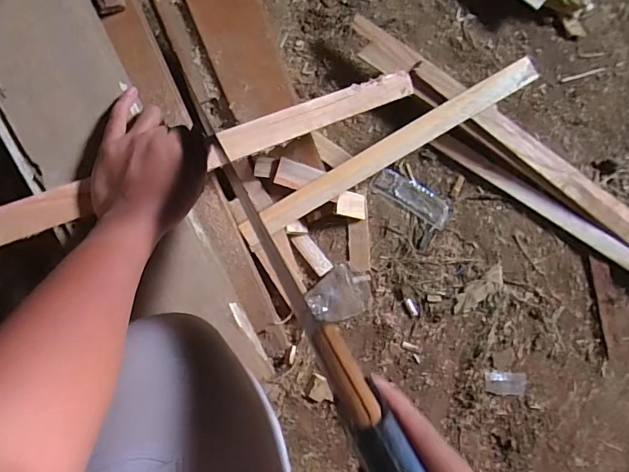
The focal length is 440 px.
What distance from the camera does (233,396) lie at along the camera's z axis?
0.379 metres

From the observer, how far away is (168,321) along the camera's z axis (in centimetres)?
38.7

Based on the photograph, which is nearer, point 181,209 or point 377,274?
point 181,209

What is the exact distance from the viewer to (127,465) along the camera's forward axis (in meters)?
0.311

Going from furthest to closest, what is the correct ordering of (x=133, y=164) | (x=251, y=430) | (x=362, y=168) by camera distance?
(x=362, y=168), (x=133, y=164), (x=251, y=430)

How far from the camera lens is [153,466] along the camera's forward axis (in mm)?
315

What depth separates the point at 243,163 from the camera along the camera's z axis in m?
0.603

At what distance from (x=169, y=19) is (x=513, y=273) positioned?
0.619m

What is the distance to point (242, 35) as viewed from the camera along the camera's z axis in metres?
0.582

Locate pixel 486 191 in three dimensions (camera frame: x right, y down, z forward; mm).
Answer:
(274, -71, 704)

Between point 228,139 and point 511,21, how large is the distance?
1.779 ft

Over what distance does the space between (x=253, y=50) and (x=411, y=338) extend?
0.474m

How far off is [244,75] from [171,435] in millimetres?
448

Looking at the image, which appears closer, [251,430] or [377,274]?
[251,430]

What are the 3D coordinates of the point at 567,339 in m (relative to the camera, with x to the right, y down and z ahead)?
(0.400, 0.163, 0.701)

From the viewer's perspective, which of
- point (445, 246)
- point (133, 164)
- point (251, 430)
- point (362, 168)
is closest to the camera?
point (251, 430)

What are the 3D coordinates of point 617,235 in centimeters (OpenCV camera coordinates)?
(46.9, 0.0, 68.5)

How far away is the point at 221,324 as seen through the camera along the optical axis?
0.512 meters

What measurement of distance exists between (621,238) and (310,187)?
0.492m

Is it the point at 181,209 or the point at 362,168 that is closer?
the point at 181,209

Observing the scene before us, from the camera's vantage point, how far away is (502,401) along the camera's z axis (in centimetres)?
68.3

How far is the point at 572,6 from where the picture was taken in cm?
71.2

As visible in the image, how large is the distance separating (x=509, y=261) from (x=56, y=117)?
0.641 m
